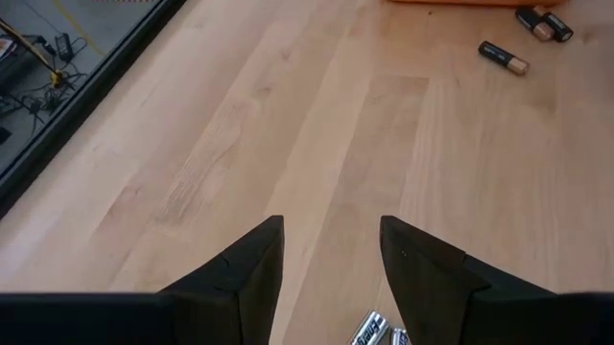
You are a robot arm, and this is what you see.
camera-to-silvery Energizer battery at x=371, y=330 distance: 0.17m
alignment offset from the gripper's centerline to the silvery Energizer battery at x=371, y=330: Right 0.02m / down 0.09m
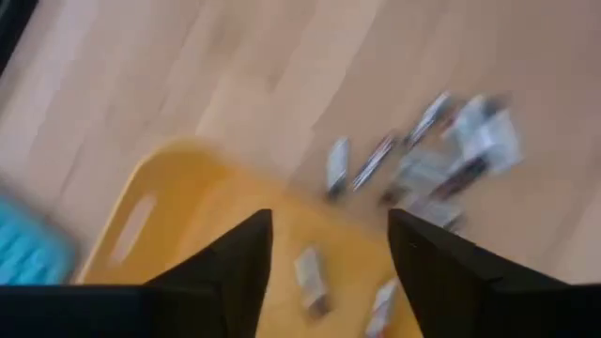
camera-to-silvery Energizer battery at x=336, y=169 distance: 0.24m
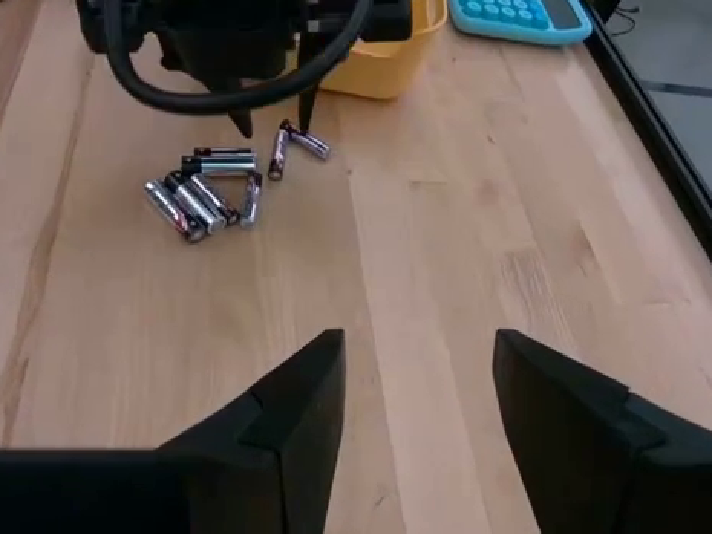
camera-to-small dark battery at x=212, y=219 distance: 0.31m
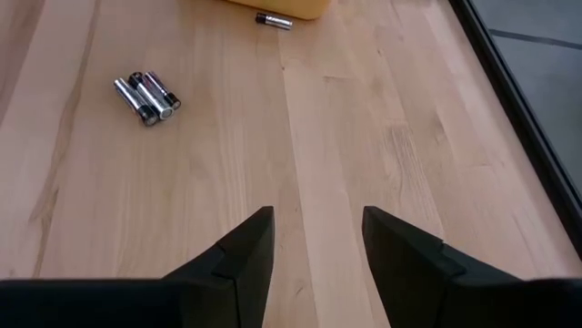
camera-to-small dark battery at x=142, y=108 distance: 0.25m
